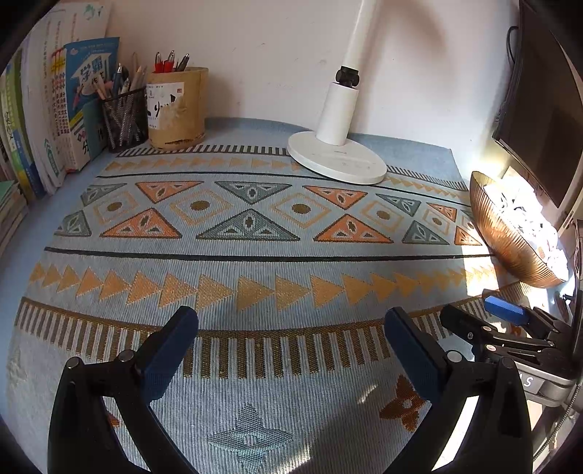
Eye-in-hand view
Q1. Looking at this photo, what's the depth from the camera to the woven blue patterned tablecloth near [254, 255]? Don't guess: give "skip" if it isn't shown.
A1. 171 millimeters

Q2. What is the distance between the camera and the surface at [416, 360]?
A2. 70 millimeters

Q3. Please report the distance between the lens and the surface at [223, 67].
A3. 273 millimeters

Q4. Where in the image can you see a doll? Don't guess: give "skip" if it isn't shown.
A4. skip

